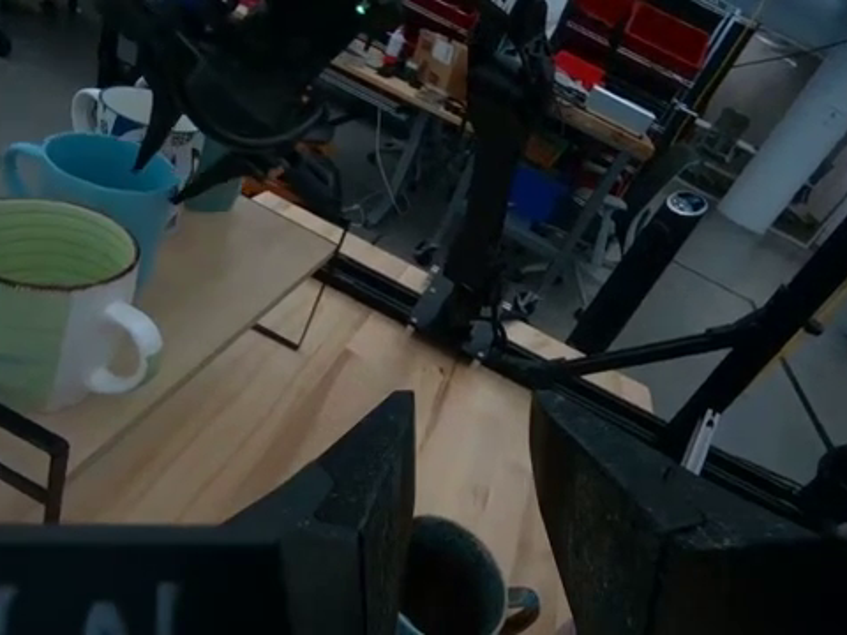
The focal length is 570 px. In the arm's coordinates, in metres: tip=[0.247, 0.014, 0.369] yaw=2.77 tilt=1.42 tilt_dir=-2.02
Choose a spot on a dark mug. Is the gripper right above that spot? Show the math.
Dark mug: pixel (457, 598)
Where the gripper would land: below the image
Error right in the image ≈ 0.150 m
Error up in the image ≈ 0.194 m
Image right, in the arm's axes = (cos(yaw), sin(yaw)) = (cos(2.77), sin(2.77)) = (-0.932, 0.363)
Image up, in the arm's axes = (-sin(yaw), cos(yaw)) = (-0.363, -0.932)
Move = error right × image right + error up × image up = 0.150 × (-0.932, 0.363) + 0.194 × (-0.363, -0.932) = (-0.210, -0.126) m
New position = tip + move = (0.247, 0.014) + (-0.210, -0.126) = (0.037, -0.112) m
Distance to move = √((-0.210)² + (-0.126)²) = 0.245 m
Lined up (within 0.02 m)? 0.245 ≥ 0.02, so no
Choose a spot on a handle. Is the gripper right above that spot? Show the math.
Handle: pixel (104, 381)
Where the gripper would land: below the image
Error right in the image ≈ -0.129 m
Error up in the image ≈ 0.180 m
Image right, in the arm's axes = (cos(yaw), sin(yaw)) = (cos(2.77), sin(2.77)) = (-0.932, 0.363)
Image up, in the arm's axes = (-sin(yaw), cos(yaw)) = (-0.363, -0.932)
Move = error right × image right + error up × image up = -0.129 × (-0.932, 0.363) + 0.180 × (-0.363, -0.932) = (0.055, -0.215) m
New position = tip + move = (0.247, 0.014) + (0.055, -0.215) = (0.302, -0.201) m
Distance to move = √(0.055² + (-0.215)²) = 0.222 m
Lined up (within 0.02 m)? 0.222 ≥ 0.02, so no
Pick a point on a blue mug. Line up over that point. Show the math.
Blue mug: pixel (85, 159)
Where the gripper would land: below the image
Error right in the image ≈ -0.223 m
Error up in the image ≈ 0.328 m
Image right, in the arm's axes = (cos(yaw), sin(yaw)) = (cos(2.77), sin(2.77)) = (-0.932, 0.363)
Image up, in the arm's axes = (-sin(yaw), cos(yaw)) = (-0.363, -0.932)
Move = error right × image right + error up × image up = -0.223 × (-0.932, 0.363) + 0.328 × (-0.363, -0.932) = (0.089, -0.387) m
New position = tip + move = (0.247, 0.014) + (0.089, -0.387) = (0.336, -0.373) m
Distance to move = √(0.089² + (-0.387)²) = 0.397 m
Lined up before the move (within 0.02 m)? 0.397 ≥ 0.02, so no
